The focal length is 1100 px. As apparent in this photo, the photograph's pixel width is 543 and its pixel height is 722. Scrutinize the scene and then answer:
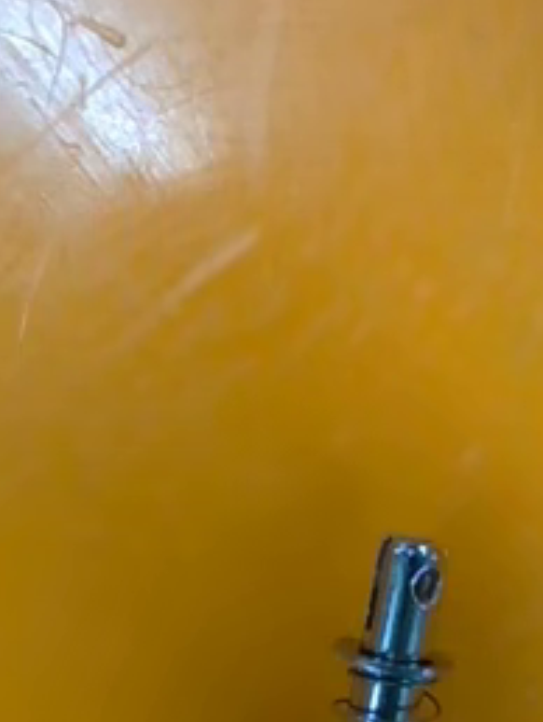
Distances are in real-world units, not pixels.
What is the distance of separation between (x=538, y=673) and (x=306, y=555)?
0.91 inches

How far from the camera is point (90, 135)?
0.303ft

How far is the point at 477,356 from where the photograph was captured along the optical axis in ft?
0.305

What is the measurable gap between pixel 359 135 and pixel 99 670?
0.049 meters

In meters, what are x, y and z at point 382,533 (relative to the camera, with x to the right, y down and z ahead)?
(0.009, 0.015, 0.093)

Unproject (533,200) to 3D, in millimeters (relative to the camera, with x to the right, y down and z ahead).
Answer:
(22, -13, 93)

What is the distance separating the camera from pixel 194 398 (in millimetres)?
92

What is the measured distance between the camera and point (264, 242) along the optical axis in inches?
3.65

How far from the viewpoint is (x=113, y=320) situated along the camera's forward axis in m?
0.092

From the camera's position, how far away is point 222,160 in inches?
3.64

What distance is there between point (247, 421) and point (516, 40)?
0.038 metres

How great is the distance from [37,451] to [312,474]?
2.3cm

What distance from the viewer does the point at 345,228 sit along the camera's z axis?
0.093 meters

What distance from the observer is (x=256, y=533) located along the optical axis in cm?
9.3

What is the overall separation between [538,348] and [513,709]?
3.2 centimetres

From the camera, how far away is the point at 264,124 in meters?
0.093

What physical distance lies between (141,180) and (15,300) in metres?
0.014

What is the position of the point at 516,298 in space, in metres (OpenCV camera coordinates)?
(0.020, -0.005, 0.093)
